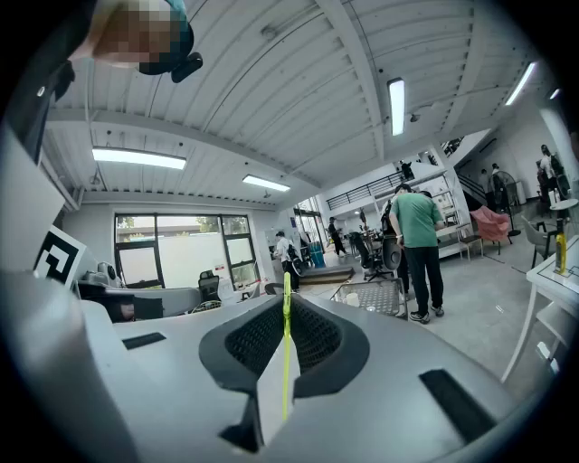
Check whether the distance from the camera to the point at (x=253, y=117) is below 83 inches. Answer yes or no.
yes
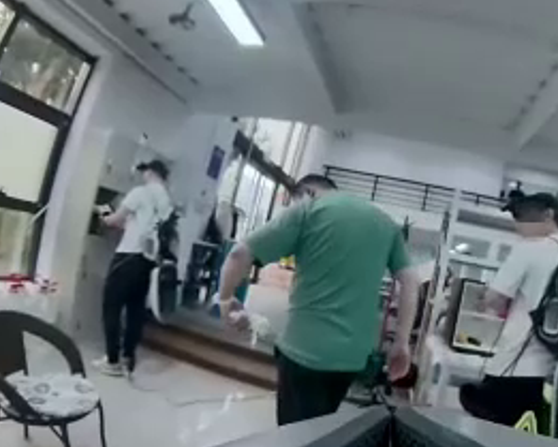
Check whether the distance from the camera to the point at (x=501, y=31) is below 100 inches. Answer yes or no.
yes
